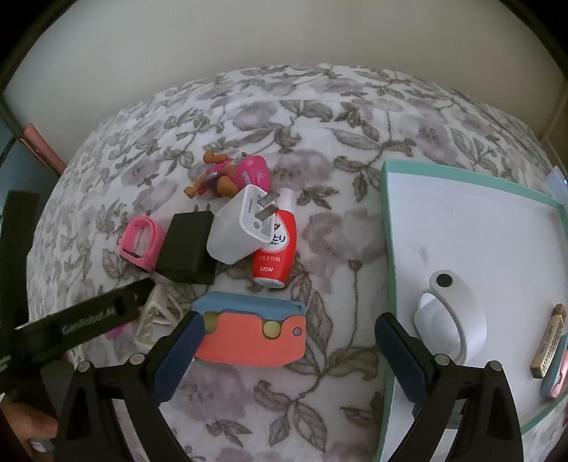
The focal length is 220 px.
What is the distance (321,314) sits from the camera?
0.14 m

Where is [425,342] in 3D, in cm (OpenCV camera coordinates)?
(8.8, 5.8, 11.1)

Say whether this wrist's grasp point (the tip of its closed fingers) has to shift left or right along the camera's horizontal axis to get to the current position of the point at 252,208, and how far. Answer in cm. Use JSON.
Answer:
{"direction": "left", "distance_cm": 2.3}

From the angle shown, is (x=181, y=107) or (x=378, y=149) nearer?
(x=378, y=149)

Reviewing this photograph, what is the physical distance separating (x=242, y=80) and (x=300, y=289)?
36.2 centimetres

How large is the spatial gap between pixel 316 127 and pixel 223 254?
162mm

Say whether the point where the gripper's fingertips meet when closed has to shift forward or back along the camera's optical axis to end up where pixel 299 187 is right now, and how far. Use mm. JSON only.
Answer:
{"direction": "forward", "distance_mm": 49}

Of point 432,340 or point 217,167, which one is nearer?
point 432,340

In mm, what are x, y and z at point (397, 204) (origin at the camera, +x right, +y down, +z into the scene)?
(86, -37, 154)

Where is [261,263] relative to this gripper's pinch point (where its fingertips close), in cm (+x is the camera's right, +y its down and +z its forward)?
(-1.8, -2.8, 0.9)

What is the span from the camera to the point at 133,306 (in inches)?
4.24

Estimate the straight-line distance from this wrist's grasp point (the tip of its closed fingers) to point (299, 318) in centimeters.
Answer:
0.9

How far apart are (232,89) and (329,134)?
0.21 meters

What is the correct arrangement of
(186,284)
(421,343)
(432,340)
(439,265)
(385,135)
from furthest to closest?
1. (385,135)
2. (186,284)
3. (439,265)
4. (432,340)
5. (421,343)

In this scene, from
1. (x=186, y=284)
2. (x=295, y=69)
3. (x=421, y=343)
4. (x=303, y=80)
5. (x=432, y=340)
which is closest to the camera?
(x=421, y=343)

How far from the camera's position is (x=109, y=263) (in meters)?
0.19

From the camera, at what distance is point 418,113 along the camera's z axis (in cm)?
19.7

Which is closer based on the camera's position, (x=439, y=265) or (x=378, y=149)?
(x=439, y=265)

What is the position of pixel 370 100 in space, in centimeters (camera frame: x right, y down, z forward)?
(10.4, -19.1, 21.5)

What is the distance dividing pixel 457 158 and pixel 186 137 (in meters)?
0.32

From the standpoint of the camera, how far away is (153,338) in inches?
5.80

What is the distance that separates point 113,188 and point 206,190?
18.7 centimetres

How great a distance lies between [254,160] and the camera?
150 millimetres

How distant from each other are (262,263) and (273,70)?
35.9 centimetres

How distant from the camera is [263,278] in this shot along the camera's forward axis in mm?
134

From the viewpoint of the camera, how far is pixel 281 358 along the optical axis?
4.43 inches

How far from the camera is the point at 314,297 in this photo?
0.14 metres
